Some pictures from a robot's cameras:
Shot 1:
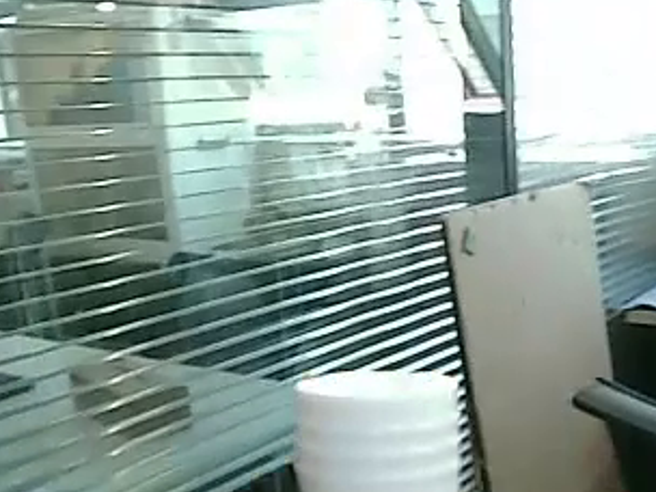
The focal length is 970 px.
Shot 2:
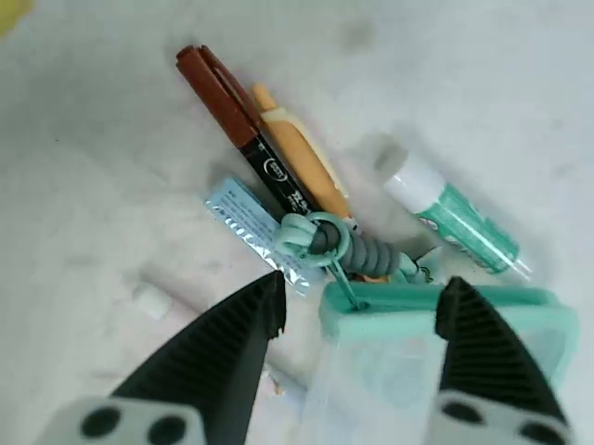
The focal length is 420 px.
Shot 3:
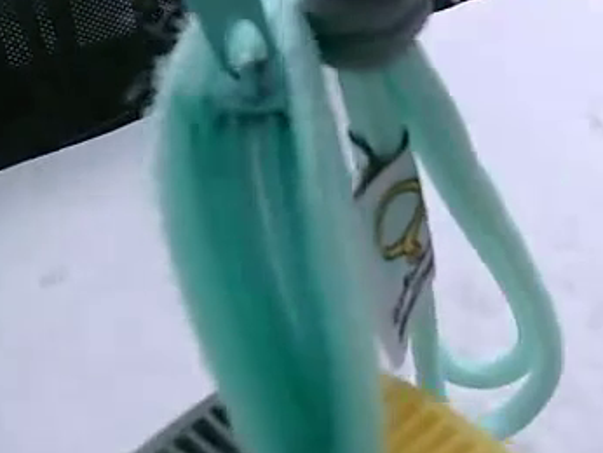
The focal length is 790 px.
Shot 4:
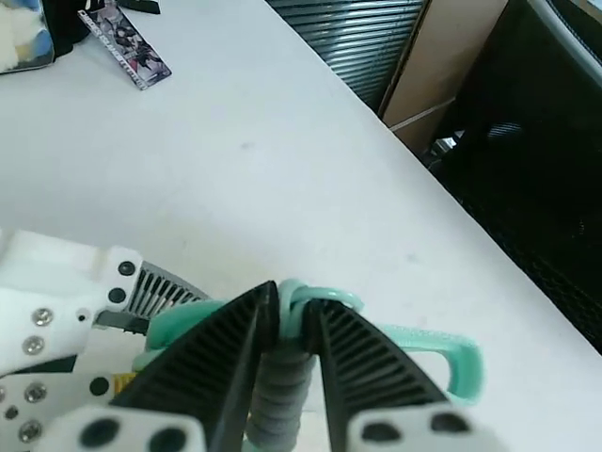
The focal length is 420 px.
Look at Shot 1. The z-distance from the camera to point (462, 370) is 119.6cm.
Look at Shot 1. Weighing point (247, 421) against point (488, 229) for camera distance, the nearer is point (247, 421).
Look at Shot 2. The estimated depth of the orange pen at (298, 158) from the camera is 17.6cm.
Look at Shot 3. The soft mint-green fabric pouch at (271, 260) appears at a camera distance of 9.7cm.
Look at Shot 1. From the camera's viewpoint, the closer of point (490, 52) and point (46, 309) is point (46, 309).
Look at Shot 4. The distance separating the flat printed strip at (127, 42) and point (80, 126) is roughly 12.9cm.
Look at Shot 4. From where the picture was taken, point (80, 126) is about 42.9cm away.
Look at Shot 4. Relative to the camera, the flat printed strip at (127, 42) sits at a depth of 49.0cm.
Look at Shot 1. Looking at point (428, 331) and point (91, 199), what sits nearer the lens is point (91, 199).
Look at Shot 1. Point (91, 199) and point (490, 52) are 63.4cm apart.
